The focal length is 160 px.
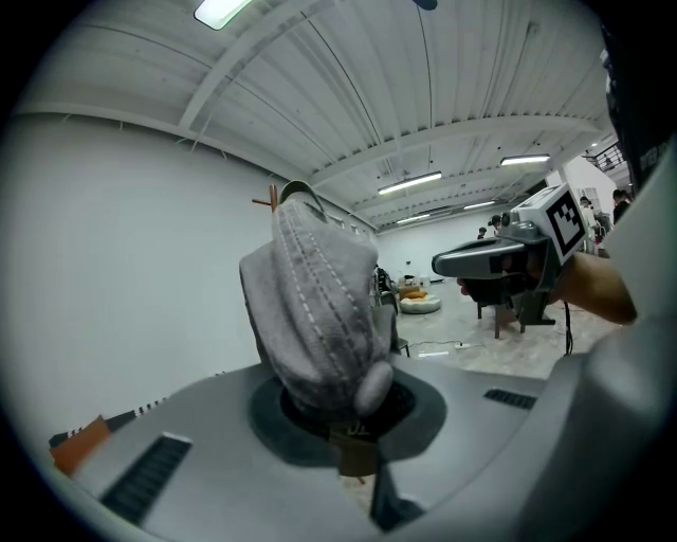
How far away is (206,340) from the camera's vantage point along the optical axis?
901mm

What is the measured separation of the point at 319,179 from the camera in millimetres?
1977

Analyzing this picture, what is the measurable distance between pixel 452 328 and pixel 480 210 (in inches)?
178.83

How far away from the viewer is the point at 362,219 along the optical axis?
409.3 cm

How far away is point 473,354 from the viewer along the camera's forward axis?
4.377ft

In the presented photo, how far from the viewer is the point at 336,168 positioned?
73.50 inches

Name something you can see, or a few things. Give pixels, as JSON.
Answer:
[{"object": "cap", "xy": [302, 187]}]

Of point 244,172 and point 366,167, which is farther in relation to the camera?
point 366,167

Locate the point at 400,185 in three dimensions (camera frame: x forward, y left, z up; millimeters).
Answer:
(2237, -966, 1340)

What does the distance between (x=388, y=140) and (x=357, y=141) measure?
411mm

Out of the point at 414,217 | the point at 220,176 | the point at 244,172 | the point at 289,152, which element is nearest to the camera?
the point at 220,176

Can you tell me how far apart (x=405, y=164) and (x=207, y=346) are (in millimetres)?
3264

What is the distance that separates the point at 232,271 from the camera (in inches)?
46.07

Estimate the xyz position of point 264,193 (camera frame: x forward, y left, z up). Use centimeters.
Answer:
(153.6, 79.5, 84.4)

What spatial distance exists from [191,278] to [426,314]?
3570 millimetres

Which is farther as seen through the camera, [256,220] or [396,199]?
[396,199]

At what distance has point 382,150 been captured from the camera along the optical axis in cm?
162.0

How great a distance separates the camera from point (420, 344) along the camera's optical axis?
1.92 m
